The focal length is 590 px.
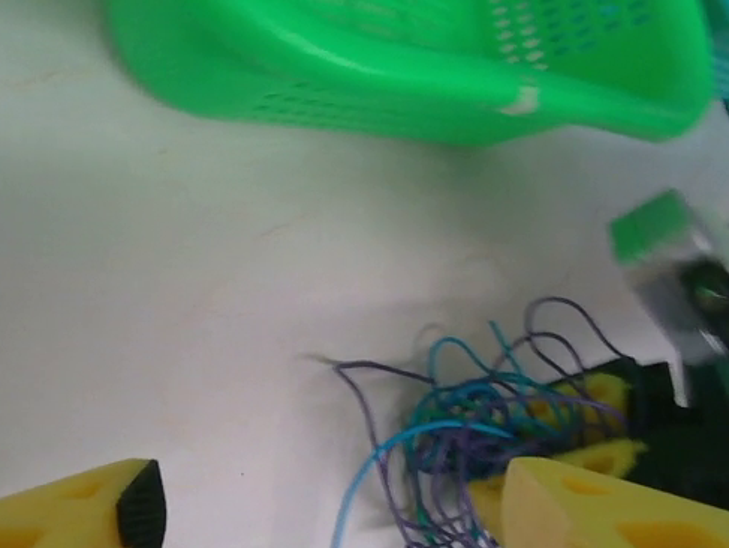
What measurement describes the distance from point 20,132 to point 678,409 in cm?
23.1

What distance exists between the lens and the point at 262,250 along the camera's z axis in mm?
213

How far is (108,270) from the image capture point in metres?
0.177

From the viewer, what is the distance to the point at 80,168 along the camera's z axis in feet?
0.585

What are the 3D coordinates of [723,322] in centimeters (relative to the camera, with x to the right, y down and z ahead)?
(9.4, 1.3, 16.1)

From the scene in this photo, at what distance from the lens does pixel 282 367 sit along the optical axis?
0.679ft

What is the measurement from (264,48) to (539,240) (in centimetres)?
23.2

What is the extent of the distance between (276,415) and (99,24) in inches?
5.78

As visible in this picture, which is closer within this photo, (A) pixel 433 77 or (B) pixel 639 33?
(A) pixel 433 77

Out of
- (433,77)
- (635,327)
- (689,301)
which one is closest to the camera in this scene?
(433,77)

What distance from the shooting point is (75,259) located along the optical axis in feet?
0.562

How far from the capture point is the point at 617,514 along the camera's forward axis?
74 mm

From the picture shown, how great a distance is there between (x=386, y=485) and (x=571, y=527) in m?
0.157

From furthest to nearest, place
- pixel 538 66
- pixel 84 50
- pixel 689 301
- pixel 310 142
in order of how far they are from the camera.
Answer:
pixel 538 66
pixel 310 142
pixel 84 50
pixel 689 301

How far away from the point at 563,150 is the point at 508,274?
0.105m

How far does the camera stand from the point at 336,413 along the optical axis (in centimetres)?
21.6

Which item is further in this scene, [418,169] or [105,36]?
[418,169]

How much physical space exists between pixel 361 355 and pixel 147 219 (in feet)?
0.312

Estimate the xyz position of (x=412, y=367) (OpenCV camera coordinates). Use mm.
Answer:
(19, 38, 244)

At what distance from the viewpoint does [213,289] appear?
0.647 ft

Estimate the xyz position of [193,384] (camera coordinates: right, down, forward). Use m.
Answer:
(-0.055, 0.035, 0.186)

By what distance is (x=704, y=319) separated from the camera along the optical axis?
0.164 m
